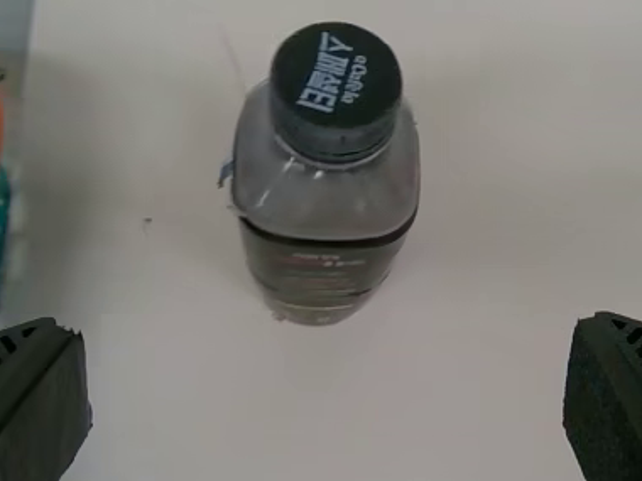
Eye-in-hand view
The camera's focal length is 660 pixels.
Input: the round black cap, width
I need it in cm. Format: JSON
Output: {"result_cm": 3.8}
Input: What's the camera depth reading for the bottle, in cm? Format: JSON
Output: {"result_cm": 20.9}
Input: What is the depth value of the round black cap, in cm? Format: JSON
Output: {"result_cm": 19.3}
